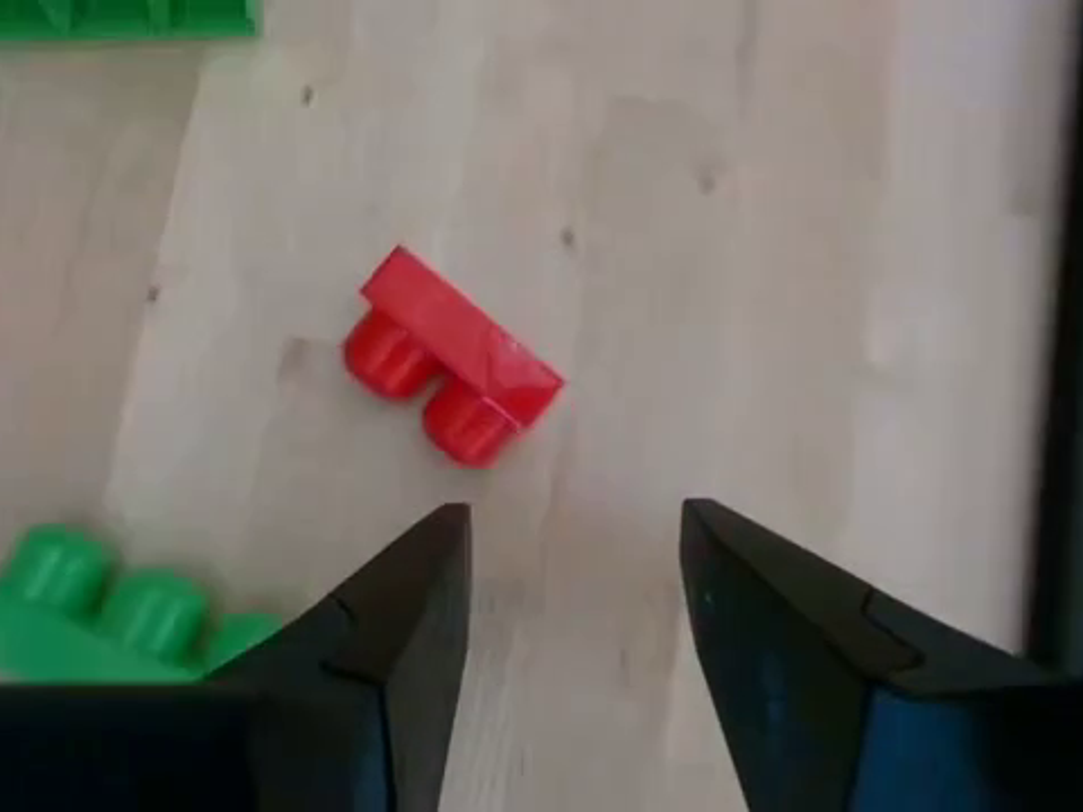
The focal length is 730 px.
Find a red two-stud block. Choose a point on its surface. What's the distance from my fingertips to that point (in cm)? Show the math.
Where the fingertips would meet: pixel (572, 532), depth ~ 10.9 cm
Red two-stud block: pixel (425, 337), depth ~ 20.7 cm
Ahead = object depth - fingertip depth = 20.7 - 10.9 = 9.8 cm
Right of the fingertips ~ -3.2 cm
Down from the fingertips ~ -3.9 cm
Straight-line distance = sqrt(ahead**2 + right**2 + down**2) = sqrt(9.8**2 + (-3.2)**2 + (-3.9)**2) = 11.0 cm
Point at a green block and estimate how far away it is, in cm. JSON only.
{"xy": [59, 621], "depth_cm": 19.6}
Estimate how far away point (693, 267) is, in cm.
24.3
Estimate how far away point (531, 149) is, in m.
0.246
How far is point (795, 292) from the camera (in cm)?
24.4
